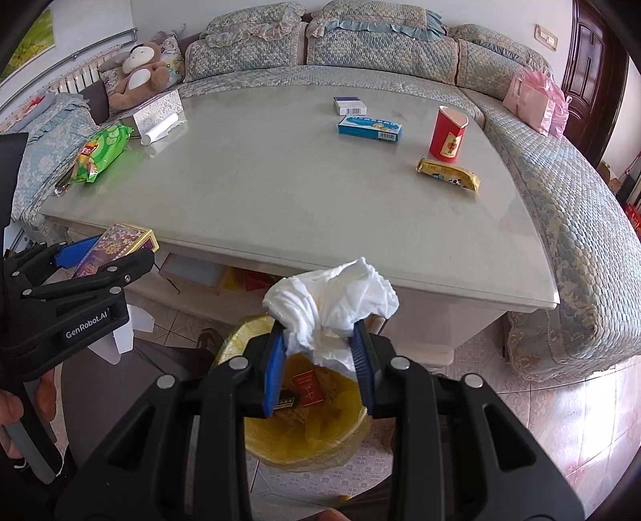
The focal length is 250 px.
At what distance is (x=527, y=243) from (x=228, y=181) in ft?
1.479

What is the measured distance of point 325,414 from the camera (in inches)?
18.99

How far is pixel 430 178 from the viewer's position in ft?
1.101

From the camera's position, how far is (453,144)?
1.066 ft

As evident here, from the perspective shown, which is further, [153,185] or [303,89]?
[303,89]

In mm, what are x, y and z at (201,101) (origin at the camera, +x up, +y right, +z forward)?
(546, -419, 661)

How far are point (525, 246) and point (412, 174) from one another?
0.666 ft

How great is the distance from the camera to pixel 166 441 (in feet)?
0.126

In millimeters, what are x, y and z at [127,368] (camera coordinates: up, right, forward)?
(-142, -247, 218)

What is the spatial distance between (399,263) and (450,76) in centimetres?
148.2

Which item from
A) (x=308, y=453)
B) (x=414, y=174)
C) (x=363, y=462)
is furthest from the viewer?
(x=363, y=462)

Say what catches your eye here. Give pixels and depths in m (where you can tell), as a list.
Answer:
- yellow bag [309, 437]
- crumpled white tissue [333, 301]: 0.103 m

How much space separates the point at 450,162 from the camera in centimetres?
36.4

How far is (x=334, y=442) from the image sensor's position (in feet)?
0.898

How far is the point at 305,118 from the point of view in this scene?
47.1cm

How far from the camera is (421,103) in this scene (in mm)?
564

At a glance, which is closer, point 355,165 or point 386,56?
point 355,165

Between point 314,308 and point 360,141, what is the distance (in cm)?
38.2
